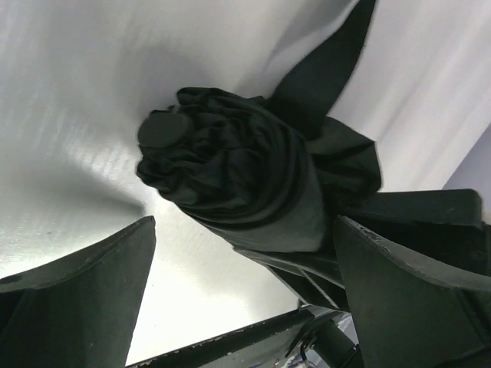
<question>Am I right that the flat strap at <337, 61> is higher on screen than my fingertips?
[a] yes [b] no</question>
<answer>[a]</answer>
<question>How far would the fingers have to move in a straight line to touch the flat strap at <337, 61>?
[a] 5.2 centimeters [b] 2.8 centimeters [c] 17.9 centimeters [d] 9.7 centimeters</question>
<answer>[d]</answer>
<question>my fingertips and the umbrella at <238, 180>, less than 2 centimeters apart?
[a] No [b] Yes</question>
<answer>[a]</answer>
